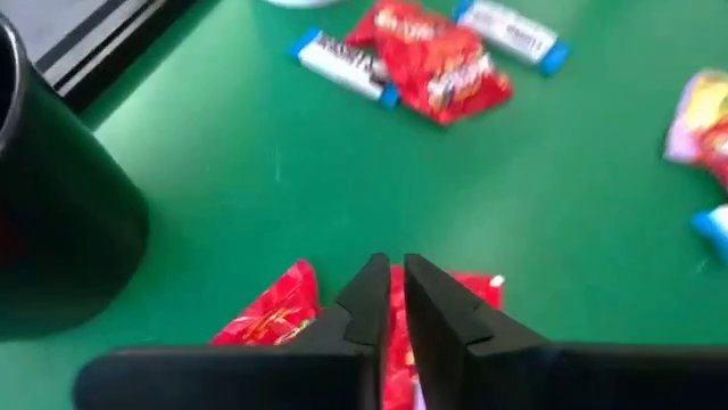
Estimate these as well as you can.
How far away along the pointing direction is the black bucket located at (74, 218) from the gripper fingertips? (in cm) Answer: 5.1 cm in the pointing direction.
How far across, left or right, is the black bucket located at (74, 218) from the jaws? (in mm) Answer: Should be 138 mm left.
